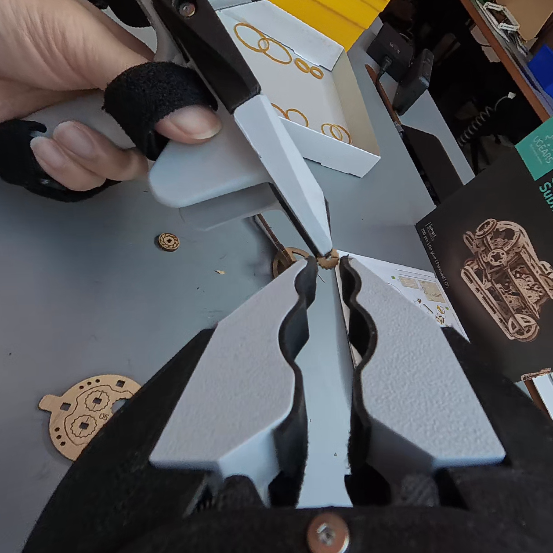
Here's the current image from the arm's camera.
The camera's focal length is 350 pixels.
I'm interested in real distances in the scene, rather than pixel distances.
**Any idea how far pixel x=156, y=435 is from pixel x=174, y=161? Tell me briefly.**
Between pixel x=156, y=435 and pixel x=174, y=161, the distance is 11.4 centimeters.

**How much distance separates the camera from pixel x=415, y=380? Tell me briefly.**
The range from the camera to pixel x=415, y=380 is 7.5 centimeters.

**What's the camera's distance to pixel x=262, y=339? Tell me briefly.**
The distance between the lens and pixel x=262, y=339 is 9.3 centimeters.

